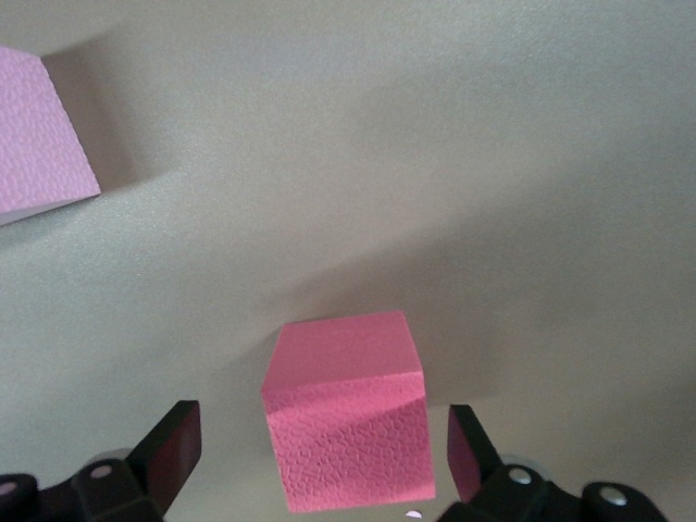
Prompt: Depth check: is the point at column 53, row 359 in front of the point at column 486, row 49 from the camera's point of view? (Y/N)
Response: N

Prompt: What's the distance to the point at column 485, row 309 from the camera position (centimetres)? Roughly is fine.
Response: I'd estimate 21cm.

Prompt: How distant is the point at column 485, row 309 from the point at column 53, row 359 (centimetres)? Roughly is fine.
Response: About 22cm apart.

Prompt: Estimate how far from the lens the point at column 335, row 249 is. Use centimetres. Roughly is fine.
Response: It's about 20cm away.

